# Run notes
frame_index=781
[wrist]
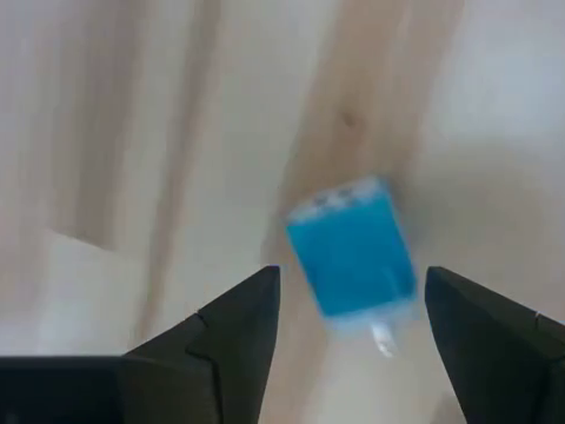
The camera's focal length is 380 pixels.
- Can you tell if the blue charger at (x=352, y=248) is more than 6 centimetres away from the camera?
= yes
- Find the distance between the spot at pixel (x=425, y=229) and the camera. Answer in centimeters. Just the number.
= 14
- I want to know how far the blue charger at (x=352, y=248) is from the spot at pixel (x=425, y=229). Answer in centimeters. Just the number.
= 4
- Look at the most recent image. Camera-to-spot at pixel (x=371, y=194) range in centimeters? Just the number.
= 11
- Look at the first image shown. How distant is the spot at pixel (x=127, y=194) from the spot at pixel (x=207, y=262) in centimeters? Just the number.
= 4
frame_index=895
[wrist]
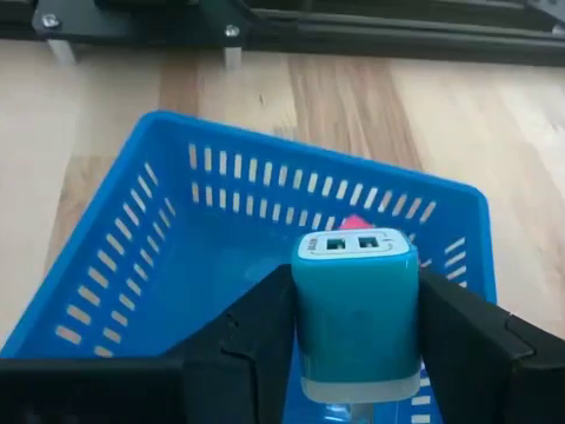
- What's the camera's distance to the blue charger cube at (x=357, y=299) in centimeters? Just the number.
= 9
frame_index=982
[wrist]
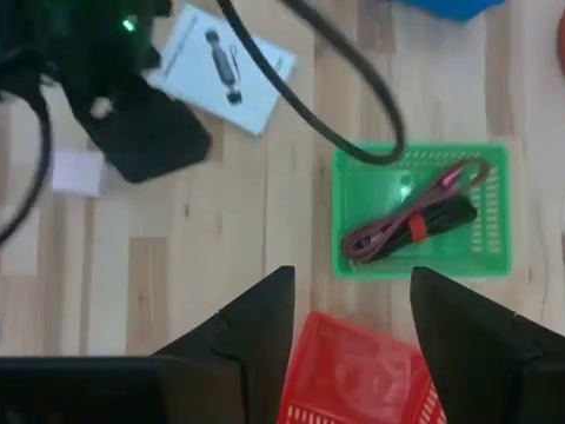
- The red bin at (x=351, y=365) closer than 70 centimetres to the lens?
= yes
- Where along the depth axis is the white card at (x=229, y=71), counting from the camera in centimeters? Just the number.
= 37
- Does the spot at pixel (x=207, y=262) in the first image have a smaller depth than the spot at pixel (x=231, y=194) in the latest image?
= yes
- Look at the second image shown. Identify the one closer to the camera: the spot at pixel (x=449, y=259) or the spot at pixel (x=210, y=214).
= spot at pixel (x=449, y=259)
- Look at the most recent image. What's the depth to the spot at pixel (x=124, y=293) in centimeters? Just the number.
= 38
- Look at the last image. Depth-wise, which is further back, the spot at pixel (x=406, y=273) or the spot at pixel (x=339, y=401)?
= spot at pixel (x=339, y=401)
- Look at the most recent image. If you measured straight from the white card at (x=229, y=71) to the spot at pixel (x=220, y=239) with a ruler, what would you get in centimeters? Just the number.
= 16
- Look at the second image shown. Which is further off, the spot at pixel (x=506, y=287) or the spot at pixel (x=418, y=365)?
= spot at pixel (x=506, y=287)
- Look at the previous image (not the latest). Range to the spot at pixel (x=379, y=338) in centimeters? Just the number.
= 9
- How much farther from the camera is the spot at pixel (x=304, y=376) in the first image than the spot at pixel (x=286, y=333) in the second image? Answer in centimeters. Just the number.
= 8
